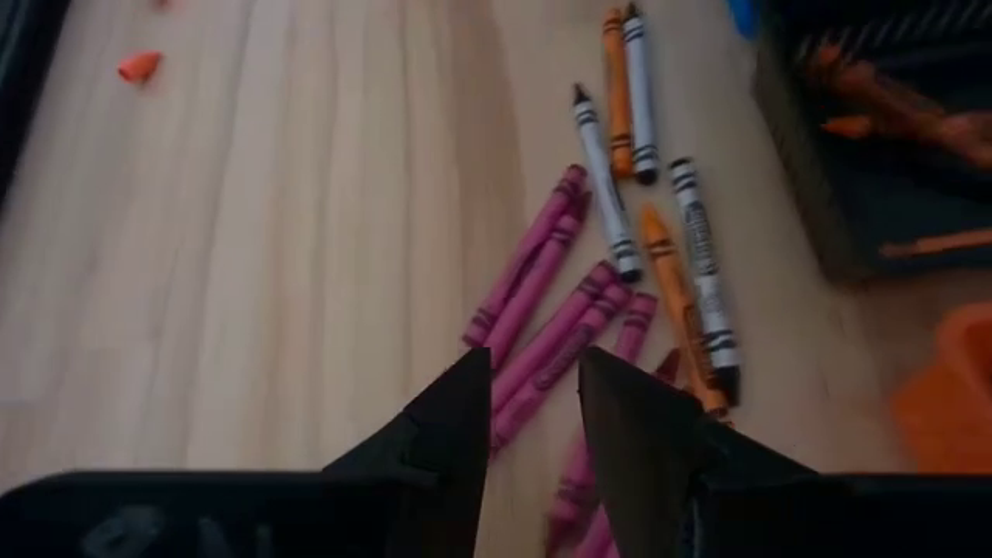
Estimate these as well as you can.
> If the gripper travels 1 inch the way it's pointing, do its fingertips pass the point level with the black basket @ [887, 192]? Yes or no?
No
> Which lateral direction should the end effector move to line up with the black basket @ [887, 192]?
right
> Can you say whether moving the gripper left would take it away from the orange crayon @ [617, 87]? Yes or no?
Yes
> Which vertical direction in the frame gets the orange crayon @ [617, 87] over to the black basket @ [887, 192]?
down
